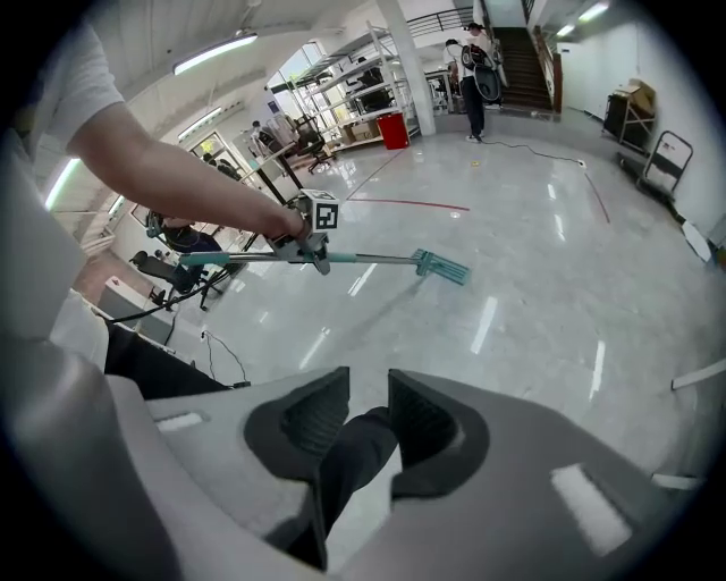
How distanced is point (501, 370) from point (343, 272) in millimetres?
961

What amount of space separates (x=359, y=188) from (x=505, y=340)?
67.91 inches

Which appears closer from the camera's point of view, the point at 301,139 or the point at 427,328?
the point at 427,328

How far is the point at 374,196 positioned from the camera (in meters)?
1.400

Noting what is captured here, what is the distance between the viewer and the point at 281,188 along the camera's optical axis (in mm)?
2670

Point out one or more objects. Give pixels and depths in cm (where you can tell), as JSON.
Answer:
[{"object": "person", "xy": [474, 95]}, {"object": "red bin", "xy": [393, 132], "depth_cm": 171.0}, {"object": "mop", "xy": [444, 267], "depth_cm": 82.6}]

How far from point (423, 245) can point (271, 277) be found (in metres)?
1.212

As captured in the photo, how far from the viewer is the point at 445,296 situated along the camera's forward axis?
76.0 centimetres

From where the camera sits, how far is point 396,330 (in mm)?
763

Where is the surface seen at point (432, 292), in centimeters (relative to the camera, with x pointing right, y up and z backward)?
(31.3, -0.9, -79.4)

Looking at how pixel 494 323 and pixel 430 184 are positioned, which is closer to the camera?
pixel 494 323

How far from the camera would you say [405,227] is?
3.518ft

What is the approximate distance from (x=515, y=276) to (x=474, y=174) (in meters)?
1.045

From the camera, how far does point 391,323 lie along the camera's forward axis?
0.787m

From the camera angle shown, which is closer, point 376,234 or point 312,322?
point 312,322

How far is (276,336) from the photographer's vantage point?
99.5 cm

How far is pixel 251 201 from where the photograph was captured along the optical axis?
9.23 inches

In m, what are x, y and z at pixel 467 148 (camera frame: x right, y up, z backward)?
(1.113, 1.587, -1.413)
